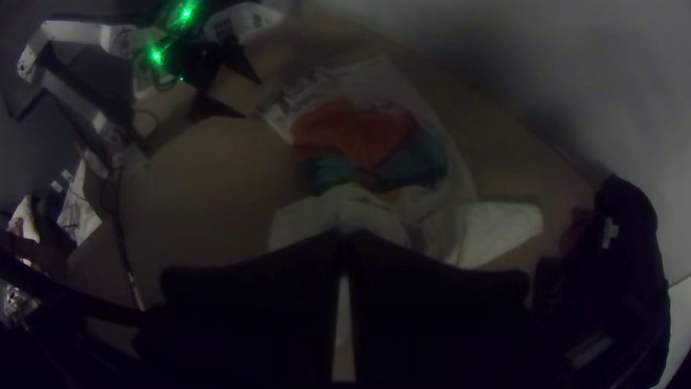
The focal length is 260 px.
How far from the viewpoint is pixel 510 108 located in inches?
21.85

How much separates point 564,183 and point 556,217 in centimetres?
8.7

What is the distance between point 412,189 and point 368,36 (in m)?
0.485

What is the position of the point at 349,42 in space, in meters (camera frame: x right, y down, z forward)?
(0.010, -0.398, 0.598)

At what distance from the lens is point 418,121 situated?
44.7cm

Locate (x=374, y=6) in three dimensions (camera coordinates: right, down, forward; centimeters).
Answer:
(9.5, -61.4, 68.8)

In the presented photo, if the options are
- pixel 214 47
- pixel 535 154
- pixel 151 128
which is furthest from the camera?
pixel 151 128

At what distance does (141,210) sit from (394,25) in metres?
0.843

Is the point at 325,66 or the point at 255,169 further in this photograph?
the point at 325,66

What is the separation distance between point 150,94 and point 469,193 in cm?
82.0

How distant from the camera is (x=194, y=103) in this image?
0.340m

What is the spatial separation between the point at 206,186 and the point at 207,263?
0.135 metres

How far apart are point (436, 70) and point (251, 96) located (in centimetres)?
42.4

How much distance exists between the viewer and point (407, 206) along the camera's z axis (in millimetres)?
365

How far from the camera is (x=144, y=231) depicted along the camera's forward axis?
0.352 metres

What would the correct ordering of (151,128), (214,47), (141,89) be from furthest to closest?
1. (141,89)
2. (151,128)
3. (214,47)

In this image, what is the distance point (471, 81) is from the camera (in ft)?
1.991

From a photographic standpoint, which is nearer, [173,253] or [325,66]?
[173,253]

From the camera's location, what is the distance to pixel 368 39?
1.979ft

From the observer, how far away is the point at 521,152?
0.406 metres

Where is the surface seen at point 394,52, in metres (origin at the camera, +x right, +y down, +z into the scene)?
(0.123, -0.350, 0.569)

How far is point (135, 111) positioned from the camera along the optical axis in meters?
0.517

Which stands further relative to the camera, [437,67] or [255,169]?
[437,67]
